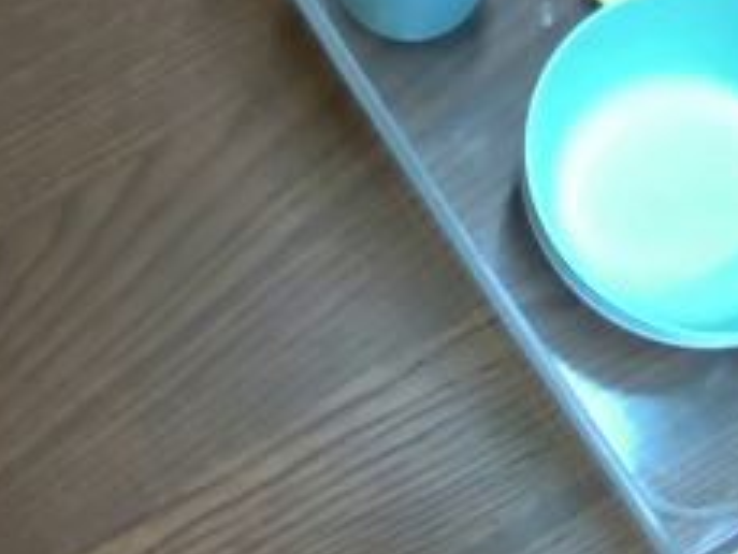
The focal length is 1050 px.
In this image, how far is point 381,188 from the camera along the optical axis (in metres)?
0.402

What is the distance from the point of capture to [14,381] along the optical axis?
397 millimetres

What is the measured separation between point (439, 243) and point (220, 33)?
122 millimetres

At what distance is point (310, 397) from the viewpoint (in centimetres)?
38.4

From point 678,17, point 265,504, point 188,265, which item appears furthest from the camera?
point 188,265

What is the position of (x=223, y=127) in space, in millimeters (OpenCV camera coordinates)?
(-54, -57, 415)

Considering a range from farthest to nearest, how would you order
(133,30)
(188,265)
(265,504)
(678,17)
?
(133,30) > (188,265) > (265,504) > (678,17)

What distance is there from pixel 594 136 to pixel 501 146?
0.041m

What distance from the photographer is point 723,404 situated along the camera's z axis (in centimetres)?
36.7

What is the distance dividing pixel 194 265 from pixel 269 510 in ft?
0.314

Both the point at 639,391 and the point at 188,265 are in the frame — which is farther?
the point at 188,265

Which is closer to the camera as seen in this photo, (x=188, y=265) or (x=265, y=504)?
(x=265, y=504)

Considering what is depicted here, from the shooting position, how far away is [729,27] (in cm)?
35.0

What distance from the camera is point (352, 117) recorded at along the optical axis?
0.410 m

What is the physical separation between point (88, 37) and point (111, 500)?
0.182 m

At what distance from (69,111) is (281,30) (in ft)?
0.288

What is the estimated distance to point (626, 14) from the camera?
0.343 meters

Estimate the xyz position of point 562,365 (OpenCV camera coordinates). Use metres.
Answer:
(0.071, 0.033, 0.376)

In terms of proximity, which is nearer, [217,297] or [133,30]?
[217,297]

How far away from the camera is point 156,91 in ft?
1.383

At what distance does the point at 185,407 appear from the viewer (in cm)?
38.8

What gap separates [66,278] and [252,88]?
0.101 meters

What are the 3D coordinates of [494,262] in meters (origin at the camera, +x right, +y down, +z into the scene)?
(0.047, -0.005, 0.388)
